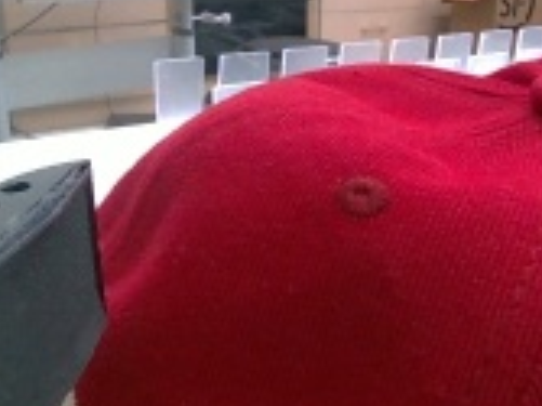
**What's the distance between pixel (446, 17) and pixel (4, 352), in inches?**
138.0

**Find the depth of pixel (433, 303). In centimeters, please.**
8.7

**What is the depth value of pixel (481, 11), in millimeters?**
3112

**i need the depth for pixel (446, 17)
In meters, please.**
3.342

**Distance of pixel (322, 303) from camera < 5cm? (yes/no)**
no

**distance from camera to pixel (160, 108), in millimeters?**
350

